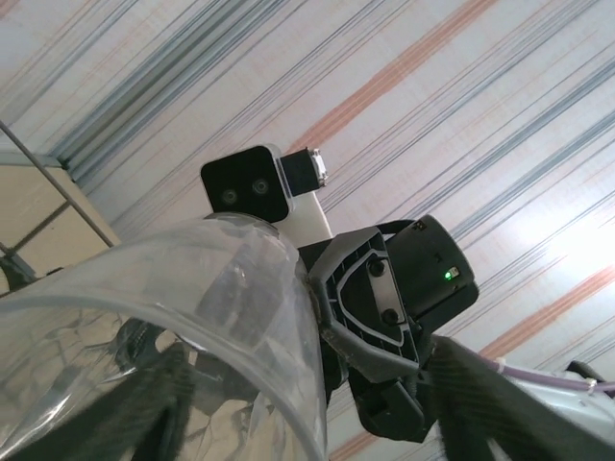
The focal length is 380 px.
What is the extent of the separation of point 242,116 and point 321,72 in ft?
0.529

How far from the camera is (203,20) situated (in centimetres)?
62.7

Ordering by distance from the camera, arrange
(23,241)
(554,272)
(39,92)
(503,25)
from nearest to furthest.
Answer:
(23,241) → (39,92) → (503,25) → (554,272)

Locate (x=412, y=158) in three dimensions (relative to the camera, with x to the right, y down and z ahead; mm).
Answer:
(196, -124, 673)

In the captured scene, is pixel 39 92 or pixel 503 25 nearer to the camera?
pixel 39 92

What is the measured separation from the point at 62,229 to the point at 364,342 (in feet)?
1.831

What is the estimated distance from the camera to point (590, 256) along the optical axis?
0.674 m

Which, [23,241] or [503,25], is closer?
[23,241]

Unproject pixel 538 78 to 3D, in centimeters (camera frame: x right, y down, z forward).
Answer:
(40.7, -25.9, 64.1)

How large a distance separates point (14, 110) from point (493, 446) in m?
0.664

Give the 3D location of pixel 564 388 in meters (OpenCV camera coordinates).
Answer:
(0.229, 0.141, 0.325)

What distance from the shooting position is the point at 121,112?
0.669 m

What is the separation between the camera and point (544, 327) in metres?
0.698

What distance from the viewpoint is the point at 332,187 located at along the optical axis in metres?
0.689

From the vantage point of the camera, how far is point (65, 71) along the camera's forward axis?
0.524 m

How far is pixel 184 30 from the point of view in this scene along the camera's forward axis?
0.623m

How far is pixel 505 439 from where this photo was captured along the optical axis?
0.076 m

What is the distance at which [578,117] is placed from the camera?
0.645 metres

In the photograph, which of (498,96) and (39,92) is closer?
(39,92)

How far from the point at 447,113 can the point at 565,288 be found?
390 mm

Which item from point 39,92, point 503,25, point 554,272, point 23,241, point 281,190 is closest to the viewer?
point 281,190

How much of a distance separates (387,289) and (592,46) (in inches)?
28.91

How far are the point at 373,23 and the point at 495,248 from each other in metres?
0.457
